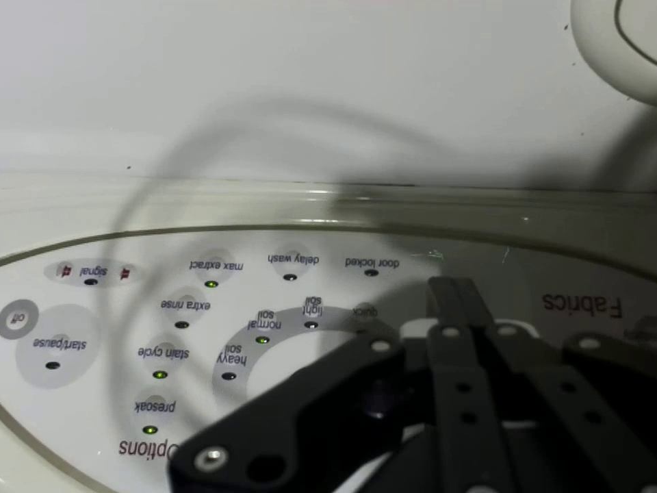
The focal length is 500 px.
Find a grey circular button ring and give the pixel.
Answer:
[237,363]

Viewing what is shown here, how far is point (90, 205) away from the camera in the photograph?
25.8 cm

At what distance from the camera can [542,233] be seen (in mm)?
230

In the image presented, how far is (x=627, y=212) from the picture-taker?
9.07 inches

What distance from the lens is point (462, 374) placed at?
0.10 metres

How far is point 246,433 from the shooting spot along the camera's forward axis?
0.09 meters

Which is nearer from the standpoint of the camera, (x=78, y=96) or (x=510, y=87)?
(x=510, y=87)

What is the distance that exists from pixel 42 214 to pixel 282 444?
8.58 inches

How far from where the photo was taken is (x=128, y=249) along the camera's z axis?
0.24 m

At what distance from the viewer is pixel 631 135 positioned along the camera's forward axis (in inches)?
8.56

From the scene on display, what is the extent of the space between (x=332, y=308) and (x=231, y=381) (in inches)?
2.05

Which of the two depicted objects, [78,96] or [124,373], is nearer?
[124,373]

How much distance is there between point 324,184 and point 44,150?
0.14 meters

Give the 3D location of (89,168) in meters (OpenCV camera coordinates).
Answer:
(-0.121, -0.039, 0.264)

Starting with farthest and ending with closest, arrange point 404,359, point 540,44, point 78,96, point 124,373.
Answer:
point 78,96, point 124,373, point 540,44, point 404,359

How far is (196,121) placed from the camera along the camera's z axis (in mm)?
241

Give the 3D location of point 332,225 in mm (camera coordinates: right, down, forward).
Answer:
(2, -10, 242)

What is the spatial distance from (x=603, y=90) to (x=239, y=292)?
181mm
